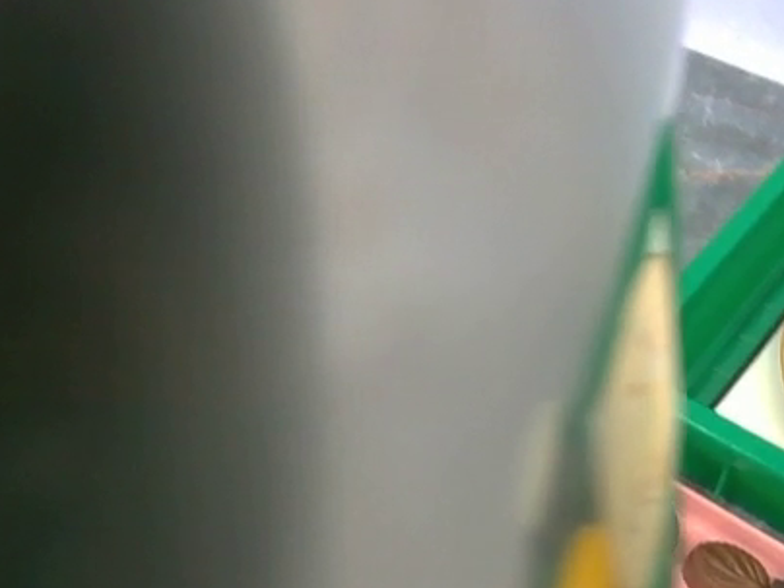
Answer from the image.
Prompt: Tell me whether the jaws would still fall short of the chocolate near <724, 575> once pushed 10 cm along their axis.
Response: no

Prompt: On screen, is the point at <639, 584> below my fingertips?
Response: yes

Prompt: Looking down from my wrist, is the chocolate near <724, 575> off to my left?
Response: no

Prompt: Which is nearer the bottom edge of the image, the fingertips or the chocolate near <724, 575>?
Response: the chocolate near <724, 575>

